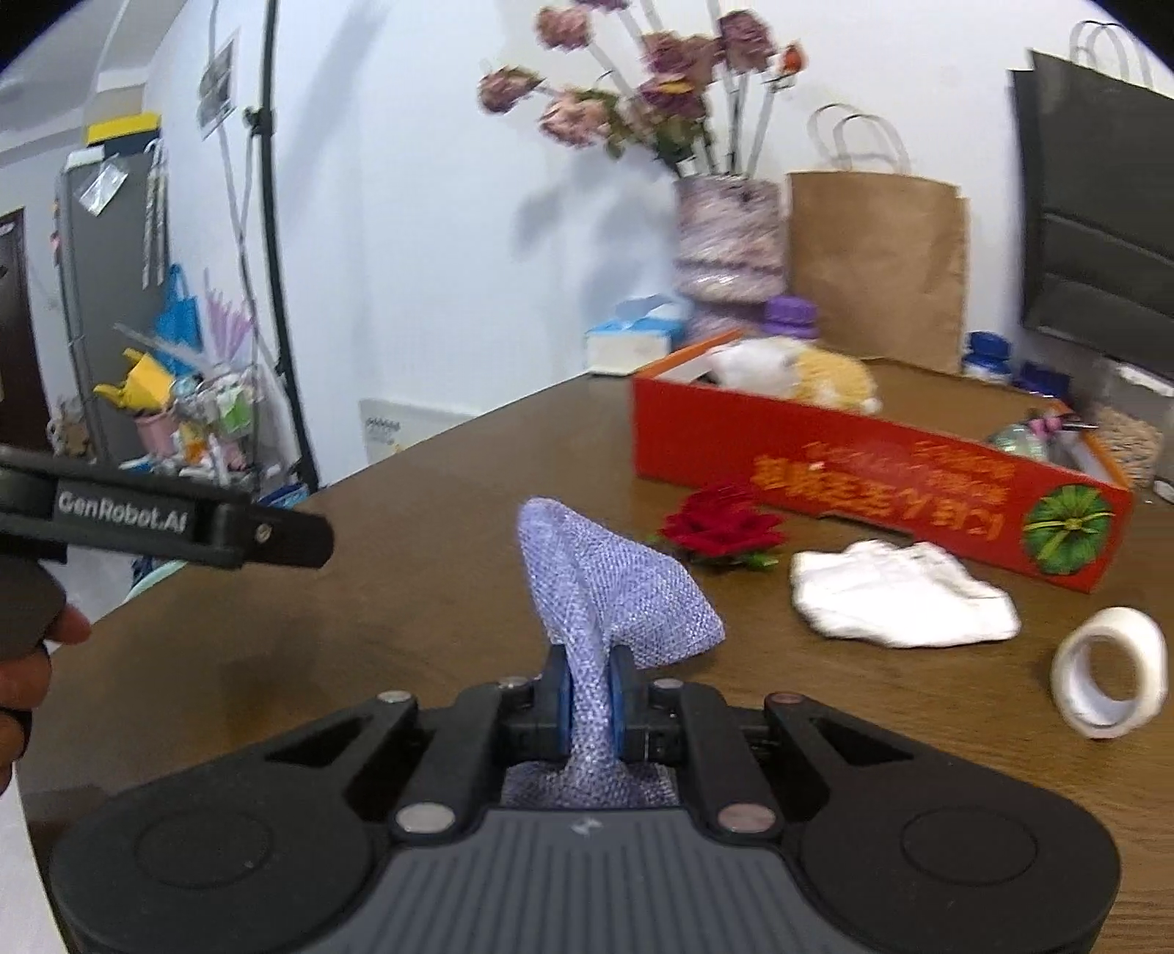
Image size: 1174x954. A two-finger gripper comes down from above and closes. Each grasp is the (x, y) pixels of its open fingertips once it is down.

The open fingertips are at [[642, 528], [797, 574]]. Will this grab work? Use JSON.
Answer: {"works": true}

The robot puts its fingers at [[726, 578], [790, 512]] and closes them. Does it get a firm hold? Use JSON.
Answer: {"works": false, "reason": "blocked"}

